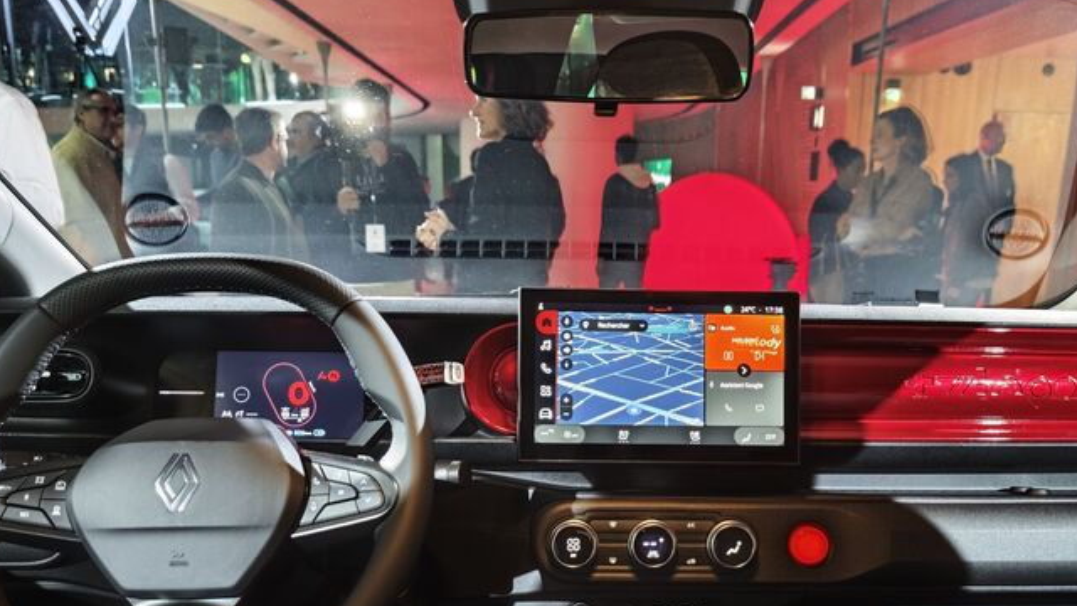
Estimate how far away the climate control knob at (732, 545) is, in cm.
86.9
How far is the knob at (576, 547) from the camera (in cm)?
86.5
